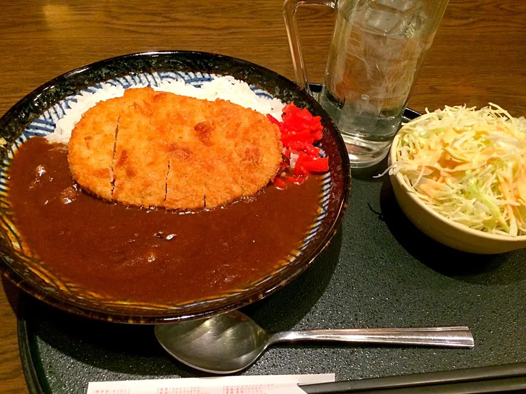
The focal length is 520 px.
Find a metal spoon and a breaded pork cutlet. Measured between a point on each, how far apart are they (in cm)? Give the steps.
Metal spoon: pixel (251, 339), depth ≈ 30.2 cm
Breaded pork cutlet: pixel (181, 151), depth ≈ 36.8 cm
Difference in the image plane ≈ 12.6 cm
Depth difference = 36.8 − 30.2 = 6.6 cm
Distance = √(difference in the image plane² + depth difference²) = √(12.6² + 6.6²) = 14.2 cm
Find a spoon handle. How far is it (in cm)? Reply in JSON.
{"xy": [385, 336], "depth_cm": 31.1}
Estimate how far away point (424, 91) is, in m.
0.51
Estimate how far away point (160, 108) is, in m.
0.39
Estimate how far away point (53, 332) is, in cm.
30.4
